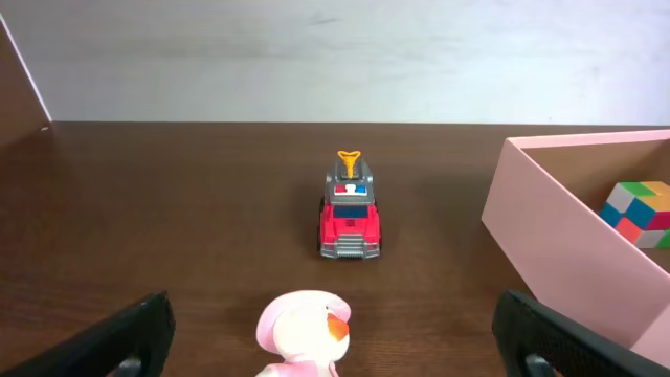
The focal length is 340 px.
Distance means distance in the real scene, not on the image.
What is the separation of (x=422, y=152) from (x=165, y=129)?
0.451 m

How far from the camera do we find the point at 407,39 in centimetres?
54.8

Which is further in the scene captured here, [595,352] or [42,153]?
[42,153]

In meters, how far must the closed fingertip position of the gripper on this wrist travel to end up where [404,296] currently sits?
0.228

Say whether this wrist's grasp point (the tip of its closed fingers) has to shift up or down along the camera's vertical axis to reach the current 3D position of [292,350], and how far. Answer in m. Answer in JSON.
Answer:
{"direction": "down", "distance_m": 0.074}

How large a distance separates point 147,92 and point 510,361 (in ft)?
2.257

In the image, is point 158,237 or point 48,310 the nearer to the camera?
point 48,310

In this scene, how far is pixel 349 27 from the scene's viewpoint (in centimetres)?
54.2

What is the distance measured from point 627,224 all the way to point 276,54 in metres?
0.529

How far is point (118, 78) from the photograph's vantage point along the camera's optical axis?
59.9 centimetres

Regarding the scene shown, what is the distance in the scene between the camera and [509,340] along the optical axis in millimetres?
88

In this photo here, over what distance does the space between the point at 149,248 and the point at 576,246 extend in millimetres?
393

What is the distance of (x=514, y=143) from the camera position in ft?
1.067

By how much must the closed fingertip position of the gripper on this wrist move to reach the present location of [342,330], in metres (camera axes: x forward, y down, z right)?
(0.141, 0.064, 0.005)

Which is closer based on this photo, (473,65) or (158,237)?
(158,237)

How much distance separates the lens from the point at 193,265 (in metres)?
0.338

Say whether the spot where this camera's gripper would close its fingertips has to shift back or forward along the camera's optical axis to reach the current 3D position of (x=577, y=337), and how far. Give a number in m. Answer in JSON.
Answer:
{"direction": "back", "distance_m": 0.030}

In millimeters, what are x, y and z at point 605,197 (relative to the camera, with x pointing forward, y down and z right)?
(381, 9, 305)

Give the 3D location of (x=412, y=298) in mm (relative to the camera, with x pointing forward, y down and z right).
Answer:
(303, 98, 68)

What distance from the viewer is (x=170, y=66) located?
23.05 inches

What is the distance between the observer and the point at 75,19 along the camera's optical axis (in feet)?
1.809

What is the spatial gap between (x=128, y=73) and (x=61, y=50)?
0.371 feet

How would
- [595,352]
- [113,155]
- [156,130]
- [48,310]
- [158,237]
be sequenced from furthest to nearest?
[156,130] > [113,155] > [158,237] > [48,310] > [595,352]

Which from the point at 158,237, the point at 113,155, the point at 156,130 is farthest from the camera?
the point at 156,130

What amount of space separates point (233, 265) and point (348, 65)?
39.0 centimetres

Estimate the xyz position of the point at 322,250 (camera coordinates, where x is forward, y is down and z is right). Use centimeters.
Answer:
(33.4, 6.0, -1.3)

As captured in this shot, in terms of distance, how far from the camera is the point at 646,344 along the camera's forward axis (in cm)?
20.8
